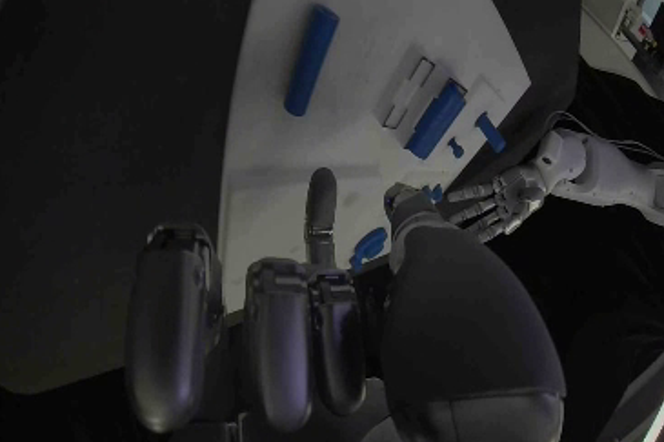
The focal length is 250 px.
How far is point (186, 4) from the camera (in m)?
0.071
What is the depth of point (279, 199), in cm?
20.1
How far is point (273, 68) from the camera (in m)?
0.118
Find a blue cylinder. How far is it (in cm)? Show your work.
Position in the image: (322, 22)
Opposite edges: (294, 115), (327, 9)
Apparent size = sqrt((327 - 294)^2 + (115 - 9)^2) = 111 px
True size: about 4.9 cm
Depth = focal length * true size / apparent size = 250 * 4.9 / 111 = 11.0 cm
